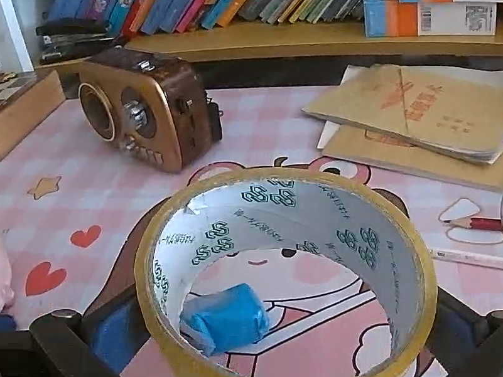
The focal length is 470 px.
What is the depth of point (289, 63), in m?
0.543
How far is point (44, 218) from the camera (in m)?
0.359
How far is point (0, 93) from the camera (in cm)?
50.2
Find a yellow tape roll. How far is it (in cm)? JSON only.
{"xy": [329, 215], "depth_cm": 15.0}
